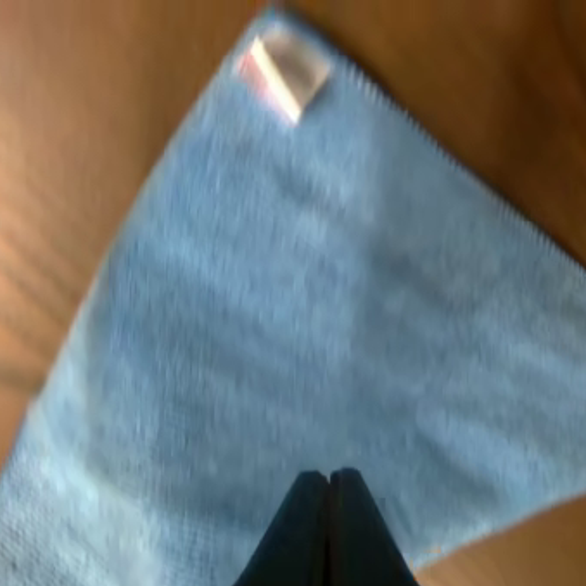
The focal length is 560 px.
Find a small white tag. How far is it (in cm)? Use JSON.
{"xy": [282, 68], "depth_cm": 16.5}
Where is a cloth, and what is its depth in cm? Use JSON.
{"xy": [339, 320], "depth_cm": 19.8}
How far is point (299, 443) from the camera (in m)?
0.213
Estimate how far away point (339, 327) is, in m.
0.199
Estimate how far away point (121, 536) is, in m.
0.208
